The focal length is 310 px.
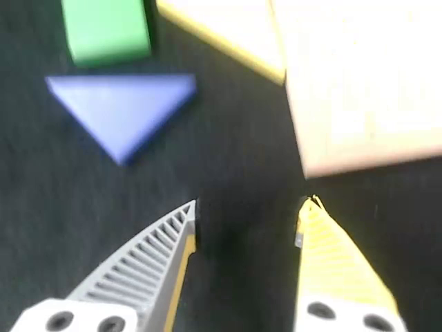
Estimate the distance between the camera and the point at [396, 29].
14.3 cm

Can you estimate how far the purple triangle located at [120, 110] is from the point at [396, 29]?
13.0 cm

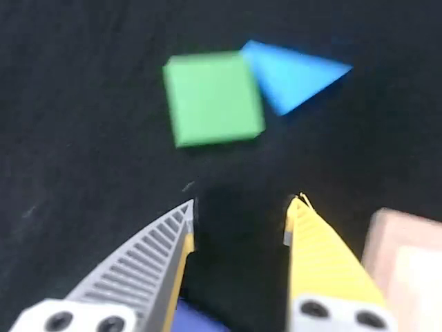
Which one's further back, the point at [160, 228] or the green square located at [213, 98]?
the green square located at [213, 98]

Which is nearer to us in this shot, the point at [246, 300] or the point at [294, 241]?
the point at [294, 241]

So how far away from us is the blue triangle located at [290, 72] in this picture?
14.1 cm

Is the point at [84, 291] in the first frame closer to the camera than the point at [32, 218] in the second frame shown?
yes

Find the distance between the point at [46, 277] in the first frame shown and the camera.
14.1 cm

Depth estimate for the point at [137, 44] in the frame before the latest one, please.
14.2 cm

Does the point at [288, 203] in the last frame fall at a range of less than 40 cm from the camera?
yes

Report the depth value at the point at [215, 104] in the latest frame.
13.4 cm

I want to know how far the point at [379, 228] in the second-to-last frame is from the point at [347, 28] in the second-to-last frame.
9.1 cm

